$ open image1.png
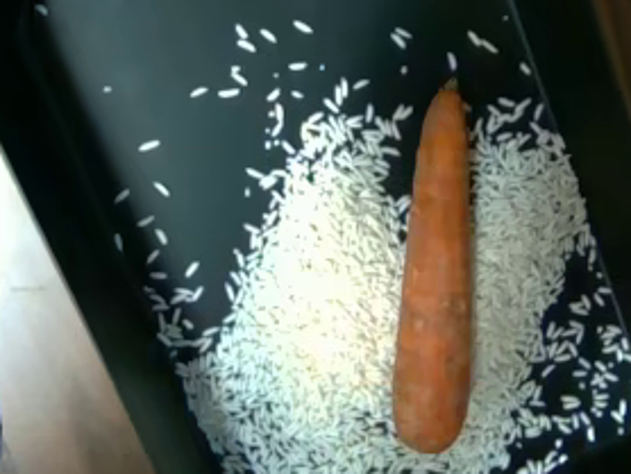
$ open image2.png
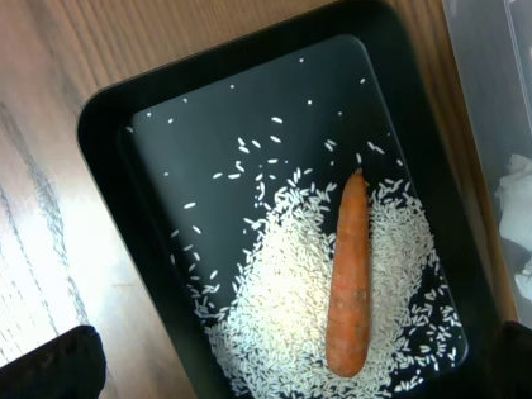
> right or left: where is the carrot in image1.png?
Right
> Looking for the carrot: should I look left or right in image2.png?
Right
